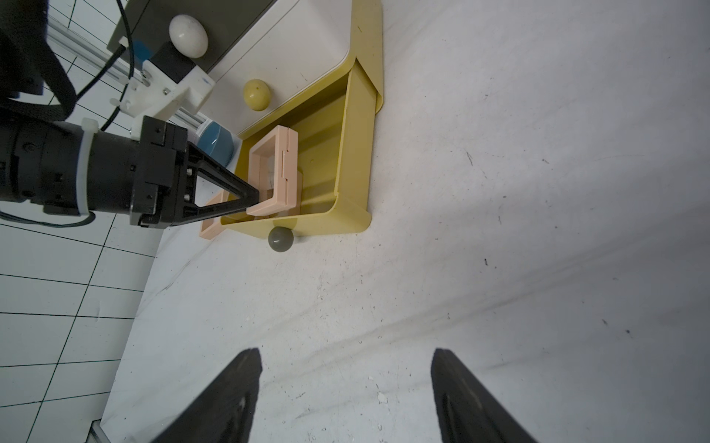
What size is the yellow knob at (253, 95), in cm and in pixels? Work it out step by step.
Actual span ≈ 2.8 cm
Edges: (243, 95), (270, 95)
Span in pixels = 270 − 243 = 27 px
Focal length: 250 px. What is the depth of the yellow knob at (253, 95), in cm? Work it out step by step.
Depth = focal length × actual span / span in pixels = 250 × 2.8 / 27 = 25.9 cm
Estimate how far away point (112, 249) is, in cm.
57.1
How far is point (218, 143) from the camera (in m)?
0.49
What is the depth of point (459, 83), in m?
0.25
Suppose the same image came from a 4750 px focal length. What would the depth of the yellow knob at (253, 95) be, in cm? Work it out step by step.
Depth = focal length × actual span / span in pixels = 4750 × 2.8 / 27 = 492.6 cm
